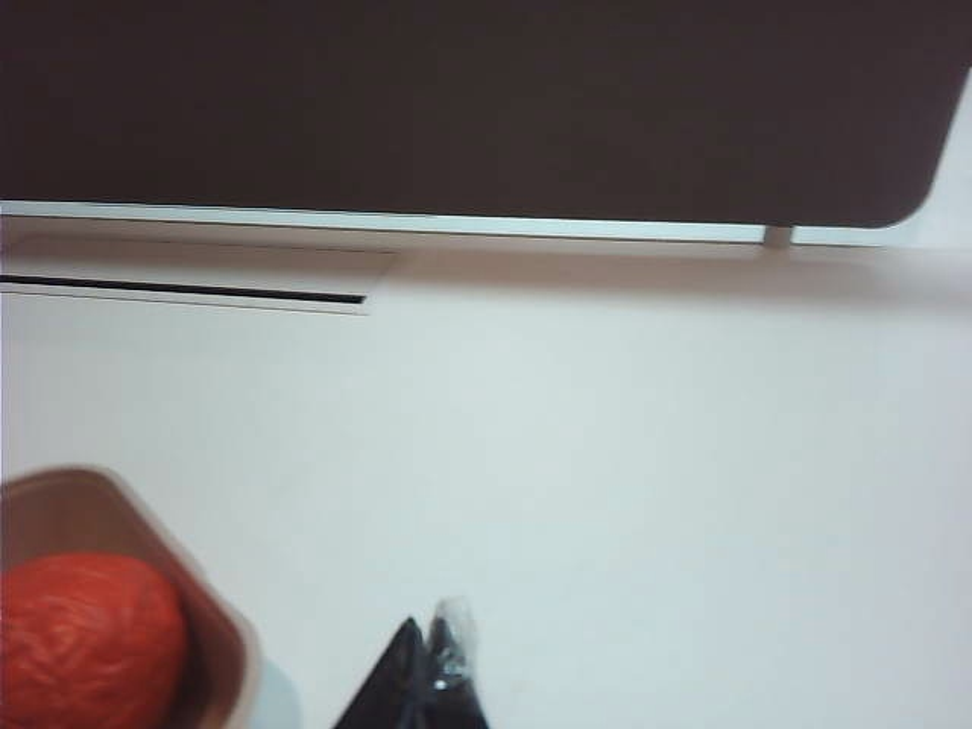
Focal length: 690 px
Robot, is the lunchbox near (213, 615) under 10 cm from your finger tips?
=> No
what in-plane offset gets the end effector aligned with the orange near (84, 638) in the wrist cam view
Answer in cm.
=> left by 11.9, down by 10.2
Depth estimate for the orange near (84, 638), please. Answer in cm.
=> 21.3
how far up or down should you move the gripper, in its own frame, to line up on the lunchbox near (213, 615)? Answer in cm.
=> down by 12.1
